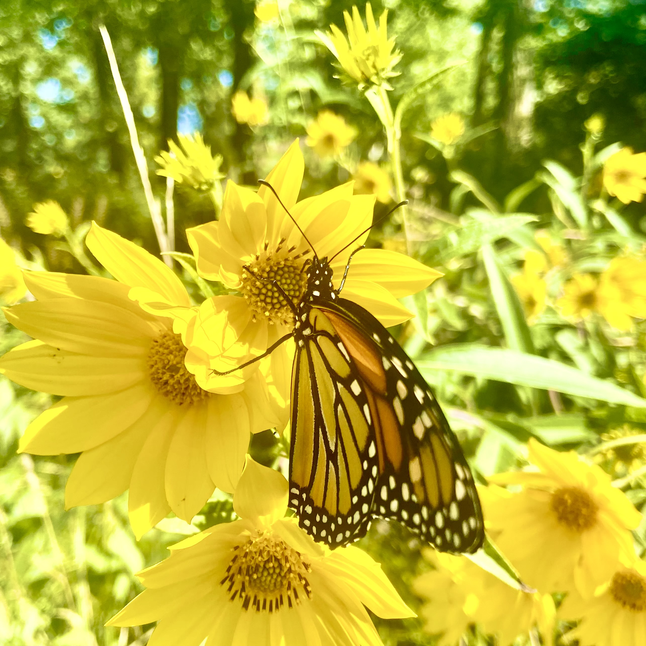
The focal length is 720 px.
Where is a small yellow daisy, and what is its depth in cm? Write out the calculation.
Pixel: (265, 607)
Opposite edges: (144, 592), (411, 613)
Size in the image = sqrt((411 - 144)^2 + (613 - 592)^2) = 268 px
Physical size: about 5.0 cm
Depth = focal length * physical size / size in the image = 720 * 5.0 / 268 = 13.4 cm
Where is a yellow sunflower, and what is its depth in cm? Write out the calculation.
Pixel: (130, 388)
Opposite edges: (63, 275), (199, 509)
Size in the image = sqrt((199 - 63)^2 + (509 - 275)^2) = 271 px
Physical size: about 4.5 cm
Depth = focal length * physical size / size in the image = 720 * 4.5 / 271 = 12.0 cm
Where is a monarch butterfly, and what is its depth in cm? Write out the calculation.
Pixel: (367, 430)
Opposite edges: (261, 181), (437, 548)
Size in the image = sqrt((437 - 261)^2 + (548 - 181)^2) = 407 px
Physical size: about 7.4 cm
Depth = focal length * physical size / size in the image = 720 * 7.4 / 407 = 13.1 cm
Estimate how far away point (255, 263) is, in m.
0.127
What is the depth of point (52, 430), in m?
0.116
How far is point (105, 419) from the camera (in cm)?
12.2
